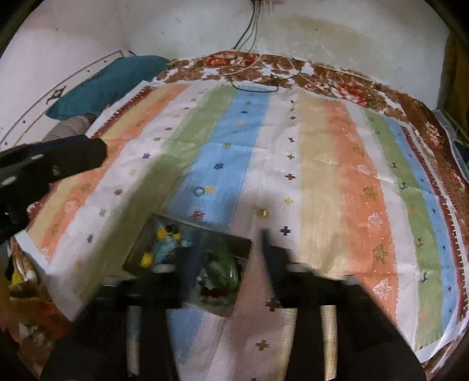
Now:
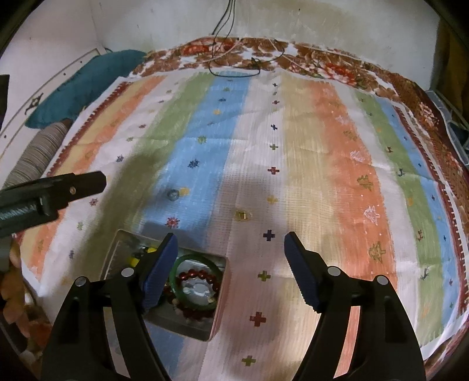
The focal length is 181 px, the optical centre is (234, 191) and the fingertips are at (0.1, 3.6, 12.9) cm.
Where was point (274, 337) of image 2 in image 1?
[287, 323]
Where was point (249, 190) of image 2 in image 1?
[269, 191]
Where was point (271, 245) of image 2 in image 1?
[287, 239]
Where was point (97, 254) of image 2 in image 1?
[120, 239]
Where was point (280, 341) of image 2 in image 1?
[293, 328]
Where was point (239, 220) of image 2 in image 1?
[259, 216]
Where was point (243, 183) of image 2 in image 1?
[264, 185]
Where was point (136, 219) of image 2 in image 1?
[163, 210]
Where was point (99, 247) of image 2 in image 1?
[122, 232]
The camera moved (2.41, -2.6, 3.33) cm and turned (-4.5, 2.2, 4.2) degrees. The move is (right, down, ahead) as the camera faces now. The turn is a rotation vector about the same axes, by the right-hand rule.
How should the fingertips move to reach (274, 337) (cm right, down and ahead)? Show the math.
In image 1: (287, 323)
Lens distortion: too large to triangulate
Estimated depth ~ 15.9 cm
Right of the camera ~ 4.8 cm
Down from the camera ~ 17.4 cm
Offset = (right, down, depth) - fingertips = (4.8, 17.4, 15.9) - (0.1, 3.6, 12.9) = (4.7, 13.8, 3.0) cm
Between the fingers? no
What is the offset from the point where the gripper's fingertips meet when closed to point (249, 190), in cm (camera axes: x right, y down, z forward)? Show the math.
In image 1: (269, 191)
Lens distortion: small
Without the rotation = (269, 191) rotated by (4.5, -2.2, -4.2) degrees = (261, 175)
Parallax in y = 175 - 190 = -15 px
Pixels from centre = 175 - 191 = -16 px
Depth = (focal length * move down - pixels from centre * move ahead) / parallax = (181 * (-2.6) - (-16) * 3.33) / (-15) = (-470.6 - (-53.28)) / (-15) = -417.32 / (-15) = 27.8 cm
Right of the camera = (x - centre x) * depth / focal length = (249 - 234) * 27.8 / 181 = 2.3 cm
Down from the camera = (y - centre y) * depth / focal length = (190 - 191) * 27.8 / 181 = -0.2 cm
Offset = (right, down, depth) - fingertips = (2.3, -0.2, 27.8) - (0.1, 3.6, 12.9) = (2.2, -3.8, 14.9) cm
Between the fingers? no
